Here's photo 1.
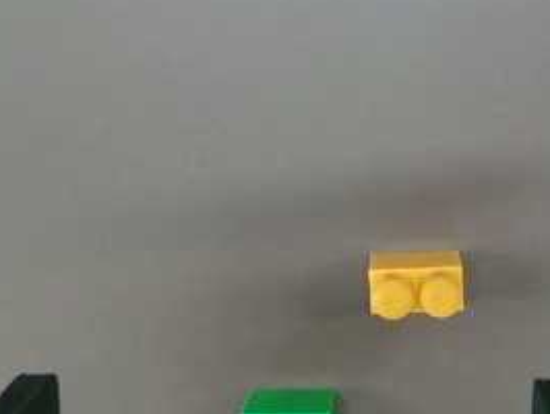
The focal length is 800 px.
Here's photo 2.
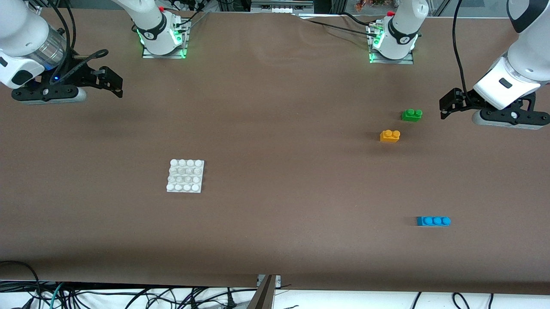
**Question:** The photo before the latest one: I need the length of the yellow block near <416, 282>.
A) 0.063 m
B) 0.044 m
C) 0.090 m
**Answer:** A

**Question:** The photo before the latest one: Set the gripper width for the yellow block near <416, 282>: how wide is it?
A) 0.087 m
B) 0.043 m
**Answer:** B

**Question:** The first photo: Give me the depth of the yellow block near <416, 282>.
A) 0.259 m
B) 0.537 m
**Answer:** B

